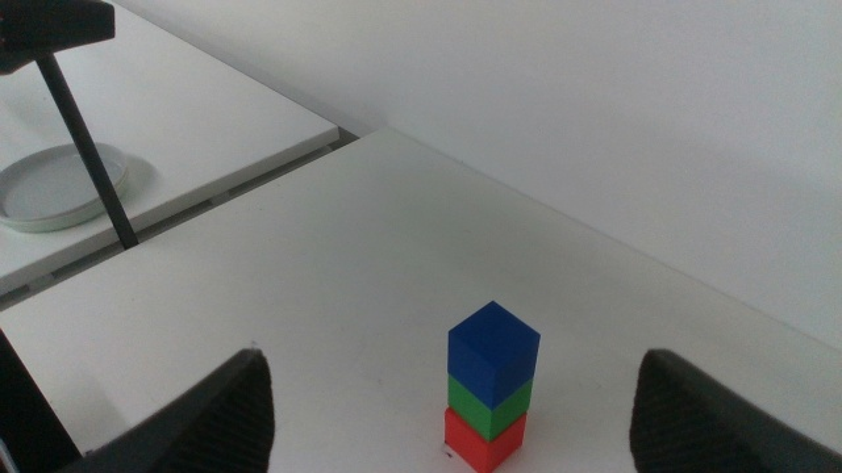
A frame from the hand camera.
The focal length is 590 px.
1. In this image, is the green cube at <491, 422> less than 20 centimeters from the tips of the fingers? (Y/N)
N
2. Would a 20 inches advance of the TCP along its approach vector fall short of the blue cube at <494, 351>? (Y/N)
N
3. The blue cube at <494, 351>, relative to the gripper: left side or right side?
right
